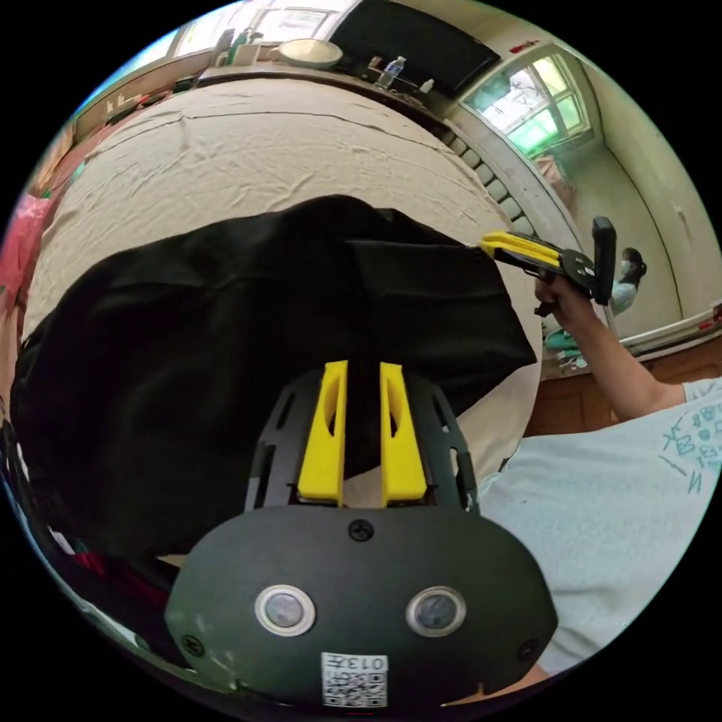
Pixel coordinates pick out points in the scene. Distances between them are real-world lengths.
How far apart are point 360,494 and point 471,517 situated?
7.54 inches

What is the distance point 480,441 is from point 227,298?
15.93 inches

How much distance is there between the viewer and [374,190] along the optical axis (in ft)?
0.996

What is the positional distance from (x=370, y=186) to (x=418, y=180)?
0.643ft

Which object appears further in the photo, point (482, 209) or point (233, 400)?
point (482, 209)

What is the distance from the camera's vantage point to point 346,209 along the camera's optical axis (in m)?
0.202

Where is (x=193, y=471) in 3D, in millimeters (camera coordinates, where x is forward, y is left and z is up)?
(132, 146, -90)

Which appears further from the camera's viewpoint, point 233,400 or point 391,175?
point 391,175

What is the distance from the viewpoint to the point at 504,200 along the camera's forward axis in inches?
35.99

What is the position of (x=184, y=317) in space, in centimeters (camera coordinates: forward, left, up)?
(14.4, 15.9, 4.3)

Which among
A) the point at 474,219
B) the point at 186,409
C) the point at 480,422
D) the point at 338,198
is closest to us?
the point at 186,409

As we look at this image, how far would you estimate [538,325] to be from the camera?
555mm

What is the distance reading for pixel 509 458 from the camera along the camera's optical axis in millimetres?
346

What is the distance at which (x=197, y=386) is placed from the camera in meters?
0.146

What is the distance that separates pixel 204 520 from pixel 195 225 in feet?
1.011

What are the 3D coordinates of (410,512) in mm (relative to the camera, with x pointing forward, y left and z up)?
(50, -13, -41)

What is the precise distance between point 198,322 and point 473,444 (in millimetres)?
399

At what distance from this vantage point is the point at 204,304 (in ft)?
0.502

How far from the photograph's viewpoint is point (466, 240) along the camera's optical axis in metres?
0.413

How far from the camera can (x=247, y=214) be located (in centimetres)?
19.7

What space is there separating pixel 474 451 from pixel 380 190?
1.610 ft

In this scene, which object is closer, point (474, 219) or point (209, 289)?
point (209, 289)

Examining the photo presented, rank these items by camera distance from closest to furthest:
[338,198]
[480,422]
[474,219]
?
[338,198], [480,422], [474,219]
